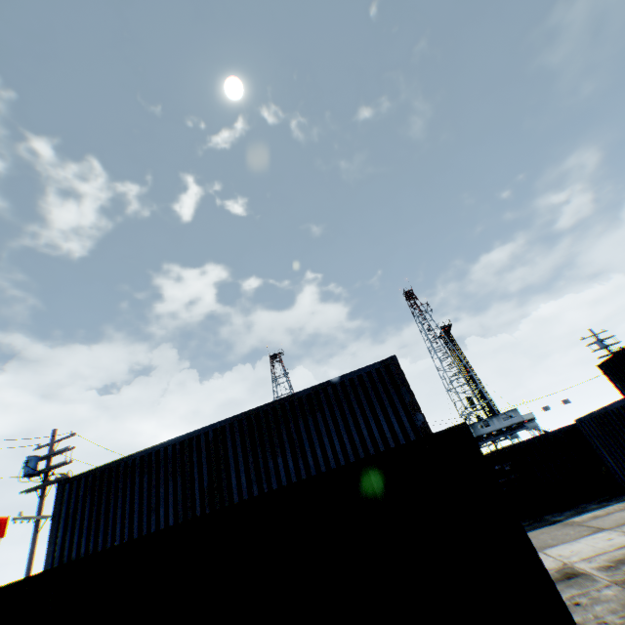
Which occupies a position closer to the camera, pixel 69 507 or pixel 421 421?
pixel 421 421

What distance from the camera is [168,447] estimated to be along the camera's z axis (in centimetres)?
1035

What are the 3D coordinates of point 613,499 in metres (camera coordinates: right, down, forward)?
(12.13, 7.53, 12.59)

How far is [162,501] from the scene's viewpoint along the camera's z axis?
9.55 meters

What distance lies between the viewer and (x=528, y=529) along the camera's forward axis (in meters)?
12.3

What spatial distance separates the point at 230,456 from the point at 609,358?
24.4 m

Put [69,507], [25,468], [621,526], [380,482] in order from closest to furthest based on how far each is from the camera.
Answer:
[380,482] → [621,526] → [69,507] → [25,468]

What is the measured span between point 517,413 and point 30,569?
50949mm

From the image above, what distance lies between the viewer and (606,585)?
19.4 ft

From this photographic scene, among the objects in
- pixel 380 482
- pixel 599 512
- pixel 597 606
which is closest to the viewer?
pixel 380 482

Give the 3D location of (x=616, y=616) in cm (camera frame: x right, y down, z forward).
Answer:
(471, 471, 484)

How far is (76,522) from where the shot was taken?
32.5 feet

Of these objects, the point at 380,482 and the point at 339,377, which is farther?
the point at 339,377

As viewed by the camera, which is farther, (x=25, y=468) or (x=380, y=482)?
(x=25, y=468)

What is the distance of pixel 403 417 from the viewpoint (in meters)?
8.95

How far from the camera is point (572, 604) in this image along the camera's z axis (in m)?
5.61

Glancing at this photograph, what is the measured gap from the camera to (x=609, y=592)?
18.4 ft

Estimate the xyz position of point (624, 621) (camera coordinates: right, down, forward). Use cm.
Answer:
(465, 460, 465)

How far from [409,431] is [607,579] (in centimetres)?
446

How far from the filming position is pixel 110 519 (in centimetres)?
969

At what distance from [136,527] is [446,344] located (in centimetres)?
5867

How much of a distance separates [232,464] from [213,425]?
146 centimetres

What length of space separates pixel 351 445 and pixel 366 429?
647 mm
